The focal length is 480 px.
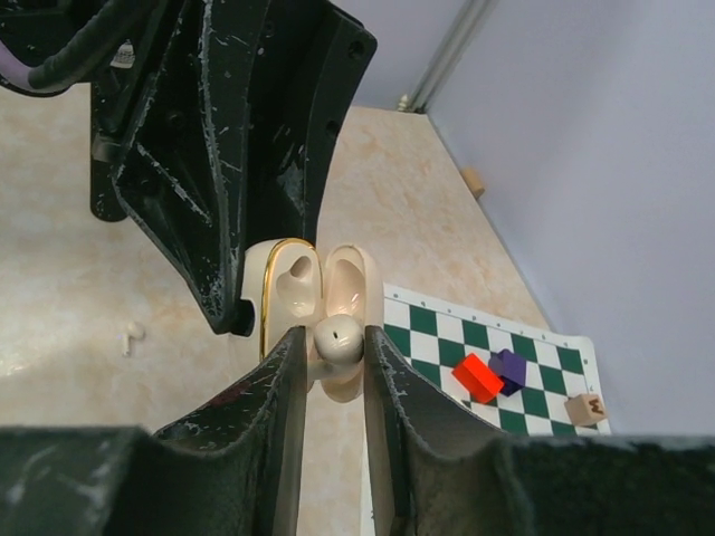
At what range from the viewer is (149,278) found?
473 millimetres

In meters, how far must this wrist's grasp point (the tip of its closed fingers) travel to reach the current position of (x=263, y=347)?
0.024

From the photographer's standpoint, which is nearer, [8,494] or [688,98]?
[8,494]

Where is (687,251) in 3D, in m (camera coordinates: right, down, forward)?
(0.377, -0.019, 0.555)

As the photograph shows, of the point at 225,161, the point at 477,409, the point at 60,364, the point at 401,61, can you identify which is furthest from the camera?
the point at 401,61

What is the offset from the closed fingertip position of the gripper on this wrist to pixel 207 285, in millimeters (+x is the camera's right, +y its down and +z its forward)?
(-46, -15, 18)

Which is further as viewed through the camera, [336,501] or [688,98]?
[688,98]

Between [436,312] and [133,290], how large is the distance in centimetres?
34.6

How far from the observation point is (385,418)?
9.6cm

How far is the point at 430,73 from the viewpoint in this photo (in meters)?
0.869

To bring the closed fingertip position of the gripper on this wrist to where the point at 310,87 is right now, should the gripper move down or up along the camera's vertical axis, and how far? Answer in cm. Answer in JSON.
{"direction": "up", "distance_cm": 9.1}

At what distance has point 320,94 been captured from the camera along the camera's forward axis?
0.187 meters

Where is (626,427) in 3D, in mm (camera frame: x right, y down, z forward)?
(346, 205, 623)

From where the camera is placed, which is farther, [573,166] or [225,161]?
[573,166]

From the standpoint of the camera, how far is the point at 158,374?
1.389 ft

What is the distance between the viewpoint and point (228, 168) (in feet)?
0.532

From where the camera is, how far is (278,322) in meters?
0.153

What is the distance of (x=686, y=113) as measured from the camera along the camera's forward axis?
0.549 m

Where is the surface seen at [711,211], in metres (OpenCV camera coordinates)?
(0.388, -0.062, 0.533)

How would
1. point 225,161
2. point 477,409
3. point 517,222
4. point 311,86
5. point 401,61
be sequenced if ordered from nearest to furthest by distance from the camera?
point 225,161
point 311,86
point 477,409
point 517,222
point 401,61

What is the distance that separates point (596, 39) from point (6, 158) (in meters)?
0.713

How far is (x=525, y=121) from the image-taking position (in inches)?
28.89

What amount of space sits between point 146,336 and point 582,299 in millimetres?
553

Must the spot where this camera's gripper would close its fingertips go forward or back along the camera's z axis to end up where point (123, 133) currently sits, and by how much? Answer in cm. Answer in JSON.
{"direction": "forward", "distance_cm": 3.9}

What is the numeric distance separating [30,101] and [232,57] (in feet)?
1.698

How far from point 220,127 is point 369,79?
74.5 centimetres

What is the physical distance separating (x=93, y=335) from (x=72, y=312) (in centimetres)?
3.0
